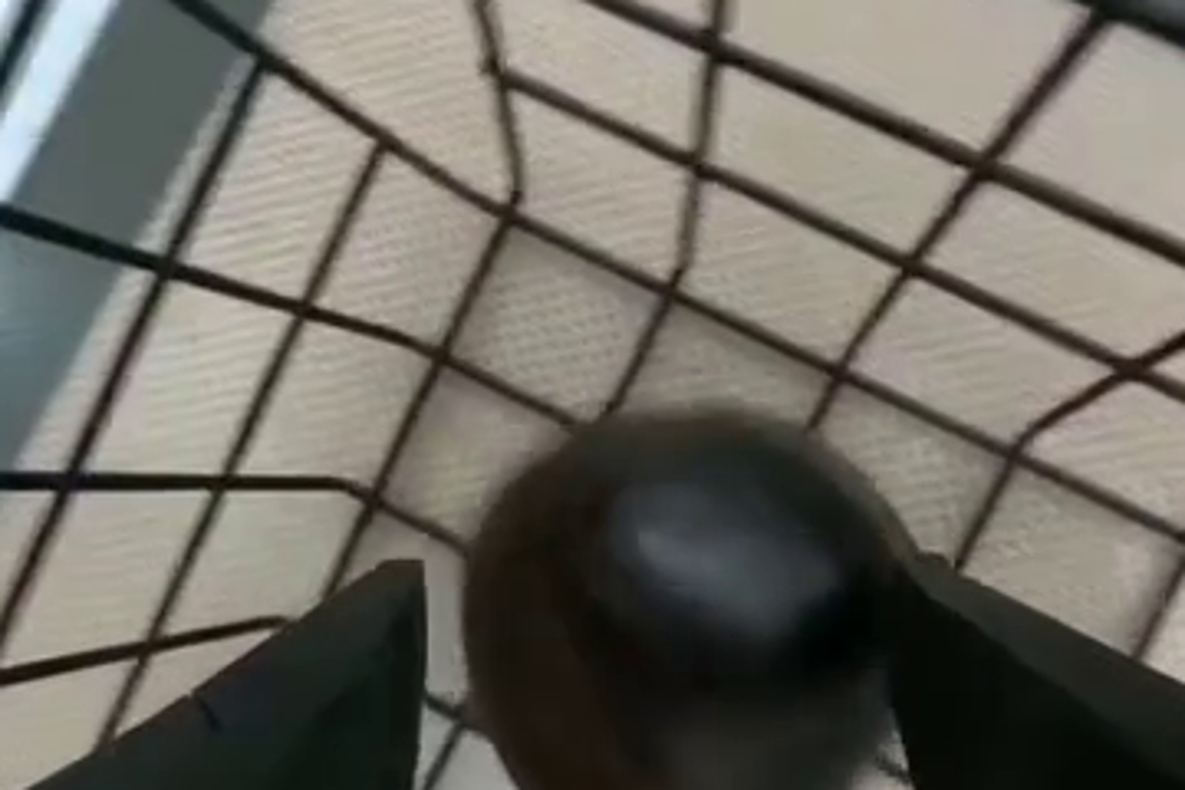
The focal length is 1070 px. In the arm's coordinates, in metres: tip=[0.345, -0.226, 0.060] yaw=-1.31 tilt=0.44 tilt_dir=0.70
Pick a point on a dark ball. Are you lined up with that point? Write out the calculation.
Dark ball: at (686, 673)
Going straight down, the gripper lands at: (684, 617)
Error right in the image ≈ 0.000 m
Error up in the image ≈ -0.006 m
Image right, in the arm's axes = (cos(yaw), sin(yaw)) = (cos(-1.31), sin(-1.31)) = (0.258, -0.966)
Image up, in the arm's axes = (-sin(yaw), cos(yaw)) = (0.966, 0.258)
Move = error right * image right + error up * image up = 0.000 * (0.258, -0.966) + (-0.006) * (0.966, 0.258) = (-0.006, -0.002) m
Target = tip + move = (0.345, -0.226) + (-0.006, -0.002) = (0.339, -0.228) m
Distance to move = sqrt((-0.006)^2 + (-0.002)^2) = 0.006 m
Lined up (within 0.02 m)? 0.006 < 0.02, so yes
